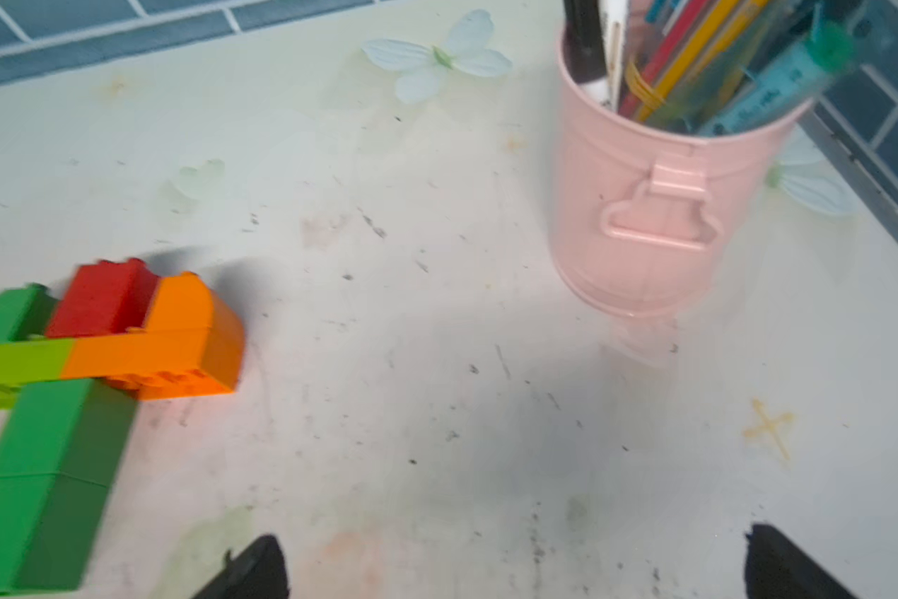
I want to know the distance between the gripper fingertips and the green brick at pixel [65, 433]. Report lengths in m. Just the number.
0.224
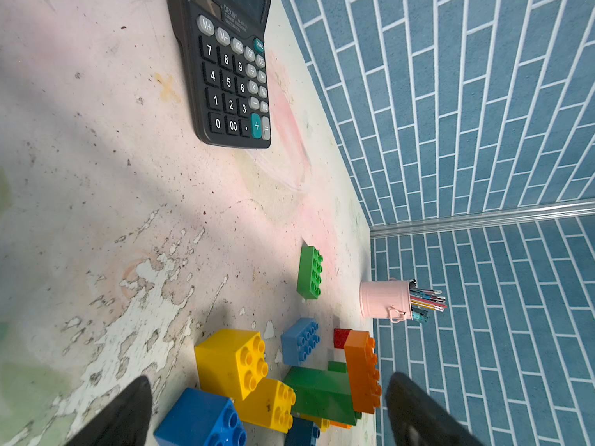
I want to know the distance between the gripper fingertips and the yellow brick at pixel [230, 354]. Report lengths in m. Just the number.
0.090
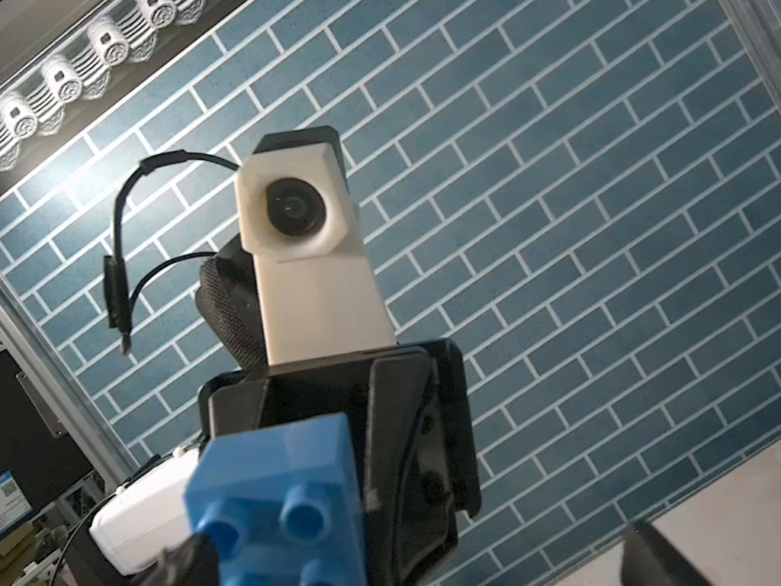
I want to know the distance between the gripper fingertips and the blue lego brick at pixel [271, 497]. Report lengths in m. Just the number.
0.028
